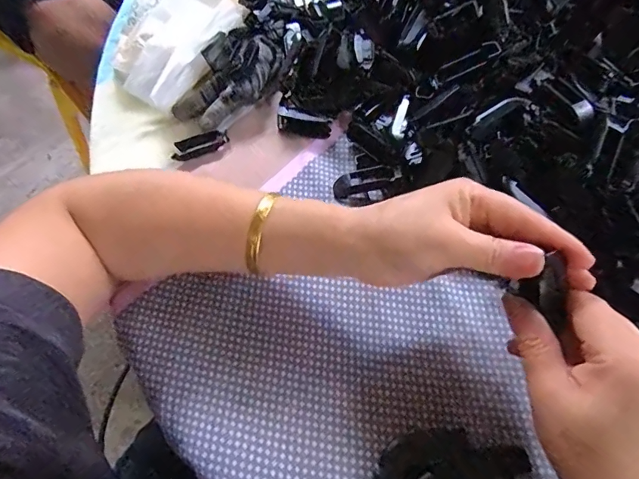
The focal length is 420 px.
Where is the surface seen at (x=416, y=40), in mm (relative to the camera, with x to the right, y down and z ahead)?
(84, -171, 361)

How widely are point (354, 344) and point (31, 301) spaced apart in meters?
0.198

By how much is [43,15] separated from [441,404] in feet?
3.108

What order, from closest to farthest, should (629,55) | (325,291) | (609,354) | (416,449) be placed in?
1. (609,354)
2. (416,449)
3. (325,291)
4. (629,55)

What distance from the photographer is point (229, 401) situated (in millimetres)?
280

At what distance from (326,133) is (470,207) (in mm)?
180

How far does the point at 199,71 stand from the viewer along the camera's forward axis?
39.0 centimetres

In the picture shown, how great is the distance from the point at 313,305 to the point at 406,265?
9.5 centimetres

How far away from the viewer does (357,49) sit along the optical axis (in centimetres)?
37.3

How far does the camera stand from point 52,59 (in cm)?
89.9

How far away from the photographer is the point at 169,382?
0.938ft

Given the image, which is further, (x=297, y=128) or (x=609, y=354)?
(x=297, y=128)

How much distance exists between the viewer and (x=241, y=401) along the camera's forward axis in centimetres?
28.1

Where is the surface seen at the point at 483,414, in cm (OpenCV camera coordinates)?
(10.7, 11.4, 27.2)

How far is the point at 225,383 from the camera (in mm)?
286

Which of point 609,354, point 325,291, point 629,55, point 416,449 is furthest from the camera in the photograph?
point 629,55

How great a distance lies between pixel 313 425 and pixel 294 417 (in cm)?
1.3

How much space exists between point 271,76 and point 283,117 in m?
0.049

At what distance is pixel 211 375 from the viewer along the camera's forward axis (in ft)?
0.945

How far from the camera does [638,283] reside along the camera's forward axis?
0.902 feet

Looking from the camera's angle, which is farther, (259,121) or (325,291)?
(259,121)

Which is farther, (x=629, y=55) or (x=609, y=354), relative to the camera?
(x=629, y=55)

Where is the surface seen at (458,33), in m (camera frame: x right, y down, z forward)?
(0.116, -0.173, 0.351)
